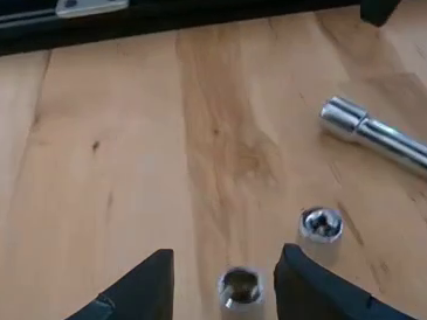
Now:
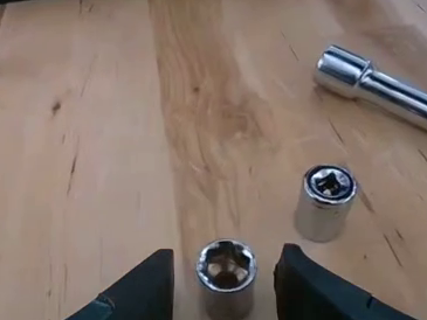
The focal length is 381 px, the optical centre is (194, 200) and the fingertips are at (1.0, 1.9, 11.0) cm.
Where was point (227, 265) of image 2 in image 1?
[240, 287]
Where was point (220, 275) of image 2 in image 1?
[234, 295]
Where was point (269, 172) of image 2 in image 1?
[275, 207]
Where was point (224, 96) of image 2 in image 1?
[239, 138]
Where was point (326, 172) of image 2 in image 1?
[319, 213]
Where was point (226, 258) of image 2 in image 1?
[235, 281]
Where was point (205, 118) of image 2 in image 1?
[222, 158]
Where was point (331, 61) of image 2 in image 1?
[333, 110]
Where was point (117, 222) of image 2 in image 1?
[146, 247]
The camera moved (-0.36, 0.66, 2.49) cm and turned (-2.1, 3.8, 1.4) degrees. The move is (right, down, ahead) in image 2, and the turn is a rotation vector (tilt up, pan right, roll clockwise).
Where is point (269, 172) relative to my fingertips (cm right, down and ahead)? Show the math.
Same point in image 1: (275, 207)
Lens distortion: small
Corrected for the turn = (275, 207) rotated by (2.1, -3.8, -1.4) degrees = (249, 191)
Disparity in x = 249 - 269 = -20 px
Pixels from centre = 249 - 194 = 55 px
Depth = (focal length * move right - pixels from centre * move ahead) / disparity = (381 * (-0.36) - 55 * 2.49) / (-20) = (-137.16 - 136.95) / (-20) = -274.11 / (-20) = 13.7 cm
Right of the camera = (x - centre x) * depth / focal length = (269 - 194) * 13.7 / 381 = 2.7 cm
Down from the camera = (y - centre y) * depth / focal length = (172 - 200) * 13.7 / 381 = -1.0 cm
Offset = (right, down, depth) - fingertips = (2.7, -1.0, 13.7) - (1.0, 1.9, 11.0) = (1.7, -2.9, 2.7) cm
Between the fingers? no
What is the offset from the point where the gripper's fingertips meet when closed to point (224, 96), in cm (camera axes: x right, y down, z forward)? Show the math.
Same point in image 1: (239, 138)
Lens distortion: small
Corrected for the turn = (239, 138) rotated by (2.1, -3.8, -1.4) degrees = (212, 123)
Disparity in y = 123 - 96 = 27 px
Pixels from centre = 123 - 200 = -77 px
Depth = (focal length * move down - pixels from centre * move ahead) / disparity = (381 * 0.66 - (-77) * 2.49) / 27 = (251.46 - (-191.73)) / 27 = 443.19 / 27 = 16.4 cm
Right of the camera = (x - centre x) * depth / focal length = (224 - 194) * 16.4 / 381 = 1.3 cm
Down from the camera = (y - centre y) * depth / focal length = (96 - 200) * 16.4 / 381 = -4.5 cm
Offset = (right, down, depth) - fingertips = (1.3, -4.5, 16.4) - (1.0, 1.9, 11.0) = (0.3, -6.4, 5.4) cm
Between the fingers? no
